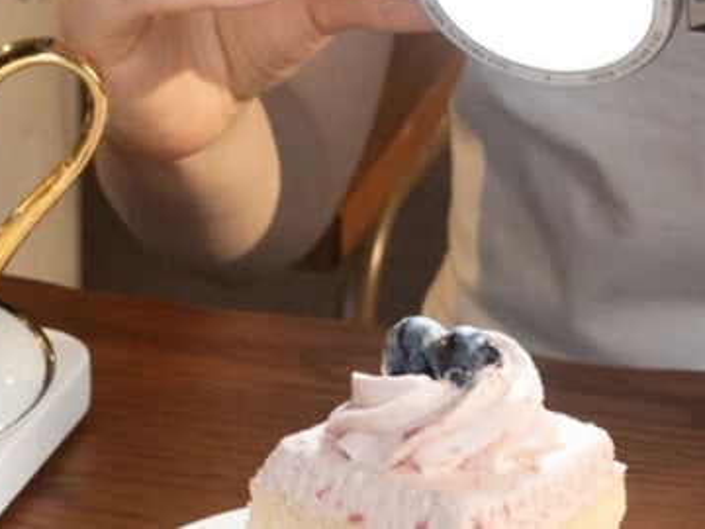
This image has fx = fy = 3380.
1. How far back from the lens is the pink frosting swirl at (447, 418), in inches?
Along the camera's viewing axis, the pink frosting swirl at (447, 418) is 28.7 in out.
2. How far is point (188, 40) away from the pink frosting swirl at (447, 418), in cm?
A straight line from point (188, 40) to the pink frosting swirl at (447, 418) would be 24.7 cm long.
